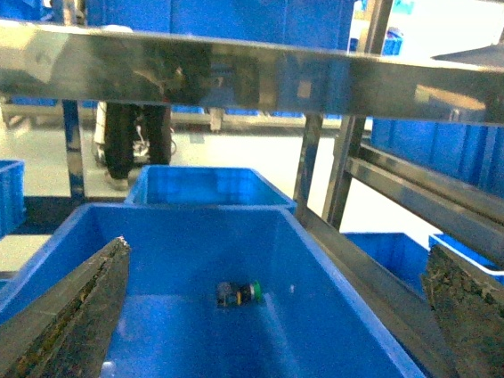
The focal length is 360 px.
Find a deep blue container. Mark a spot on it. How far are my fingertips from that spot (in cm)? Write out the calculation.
Where the fingertips would meet: at (274, 253), depth ≈ 10.1 cm
Deep blue container: at (161, 184), depth ≈ 102.7 cm
Ahead = object depth − fingertip depth = 102.7 − 10.1 = 92.6 cm
Right of the fingertips ≈ -24.3 cm
Down from the fingertips ≈ 1.1 cm
Straight-line distance = √(ahead² + right² + down²) = √(92.6² + (-24.3)² + 1.1²) = 95.7 cm
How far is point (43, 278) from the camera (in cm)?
40.2
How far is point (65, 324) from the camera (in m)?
0.071
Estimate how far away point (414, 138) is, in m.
0.942
